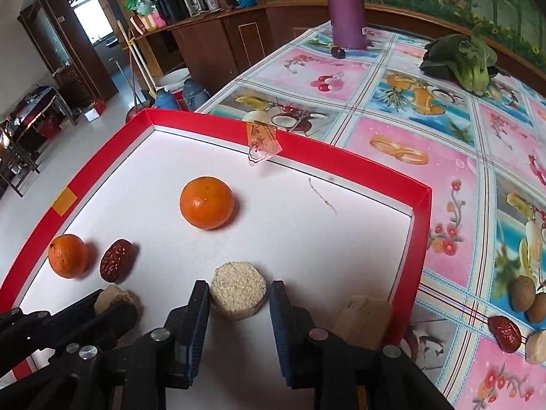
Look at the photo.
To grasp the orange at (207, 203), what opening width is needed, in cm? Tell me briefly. My estimate is 3.2 centimeters.
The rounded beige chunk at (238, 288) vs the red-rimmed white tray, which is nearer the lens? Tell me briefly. The rounded beige chunk is in front.
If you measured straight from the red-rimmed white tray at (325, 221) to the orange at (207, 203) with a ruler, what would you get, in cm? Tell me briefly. ~7.3 centimeters
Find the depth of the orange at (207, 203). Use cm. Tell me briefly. It's roughly 14.1 centimeters from the lens.
